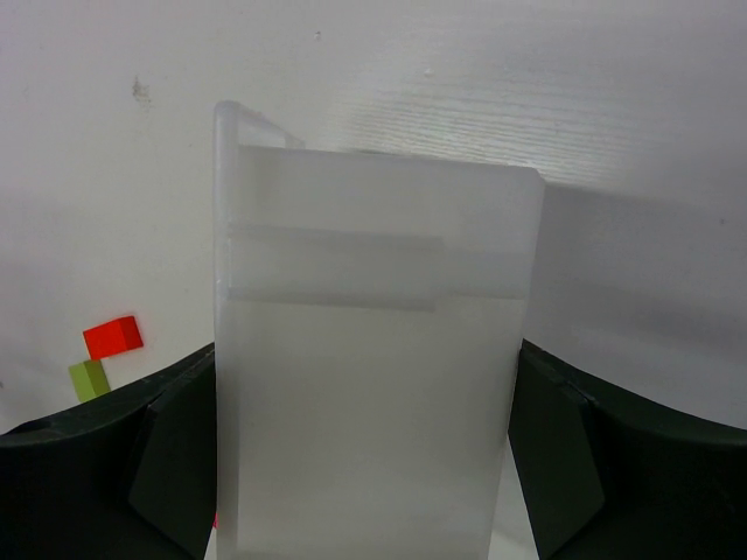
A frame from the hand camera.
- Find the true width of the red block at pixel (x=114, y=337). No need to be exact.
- About 24 mm
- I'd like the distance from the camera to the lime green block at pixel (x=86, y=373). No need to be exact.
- About 364 mm
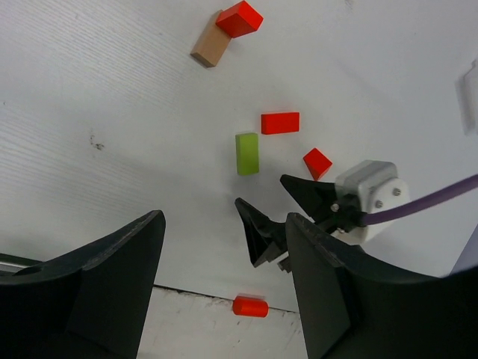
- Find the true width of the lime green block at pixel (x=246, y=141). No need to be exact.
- About 28 mm
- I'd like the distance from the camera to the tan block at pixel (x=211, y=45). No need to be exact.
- About 295 mm
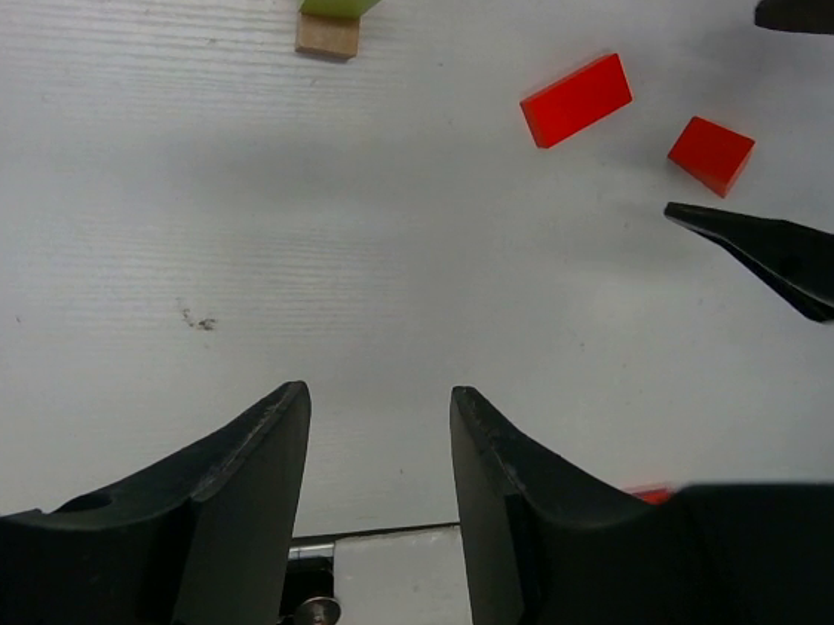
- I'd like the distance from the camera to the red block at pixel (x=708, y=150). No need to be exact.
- About 306 mm
